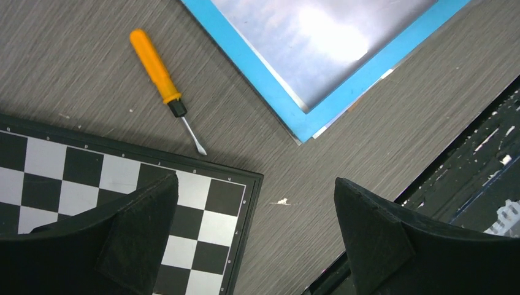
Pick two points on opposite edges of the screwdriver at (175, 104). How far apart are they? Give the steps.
True size ≈ 13.4 cm
Opposite edges: (133, 30), (204, 155)
Apparent size = √((204 - 133)² + (155 - 30)²) = 144 px
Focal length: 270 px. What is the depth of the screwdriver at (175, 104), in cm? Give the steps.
Depth = focal length × true size / apparent size = 270 × 13.4 / 144 = 25.1 cm
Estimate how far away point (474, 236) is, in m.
0.07
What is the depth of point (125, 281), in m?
0.09
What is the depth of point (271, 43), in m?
0.26
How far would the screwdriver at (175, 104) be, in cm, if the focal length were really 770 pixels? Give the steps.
Depth = focal length × true size / apparent size = 770 × 13.4 / 144 = 71.7 cm
